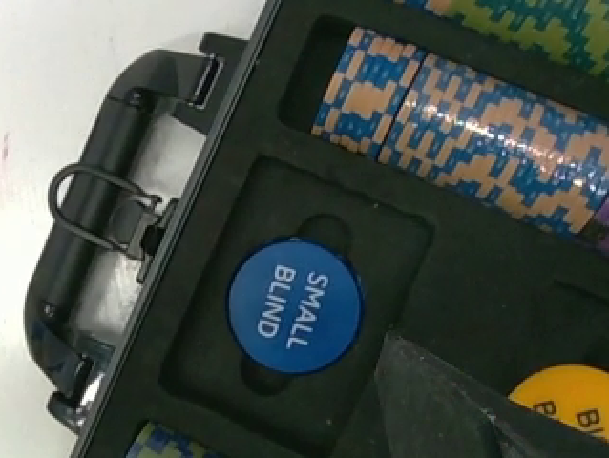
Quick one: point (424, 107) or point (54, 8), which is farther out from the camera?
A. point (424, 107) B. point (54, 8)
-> B. point (54, 8)
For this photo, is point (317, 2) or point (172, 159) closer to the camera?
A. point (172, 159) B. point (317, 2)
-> B. point (317, 2)
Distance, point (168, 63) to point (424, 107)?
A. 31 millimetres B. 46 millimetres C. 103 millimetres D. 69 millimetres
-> C. 103 millimetres
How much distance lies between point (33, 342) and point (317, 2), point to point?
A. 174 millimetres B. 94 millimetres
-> A. 174 millimetres
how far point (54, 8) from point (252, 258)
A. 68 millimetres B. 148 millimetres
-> B. 148 millimetres
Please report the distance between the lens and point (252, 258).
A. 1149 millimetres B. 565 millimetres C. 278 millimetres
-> C. 278 millimetres
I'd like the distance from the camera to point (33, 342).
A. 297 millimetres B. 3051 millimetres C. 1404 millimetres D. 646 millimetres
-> A. 297 millimetres
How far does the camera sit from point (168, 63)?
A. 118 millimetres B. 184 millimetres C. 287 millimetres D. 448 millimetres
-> C. 287 millimetres
